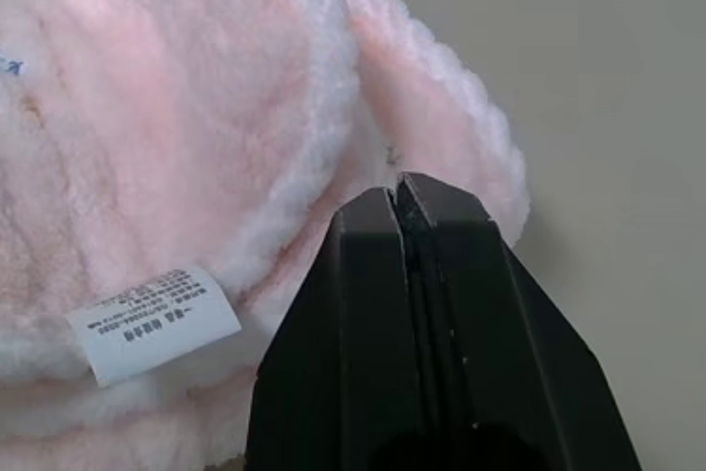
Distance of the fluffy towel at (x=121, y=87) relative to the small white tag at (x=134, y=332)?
8 cm

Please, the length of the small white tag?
2 cm

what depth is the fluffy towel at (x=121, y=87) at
17 cm

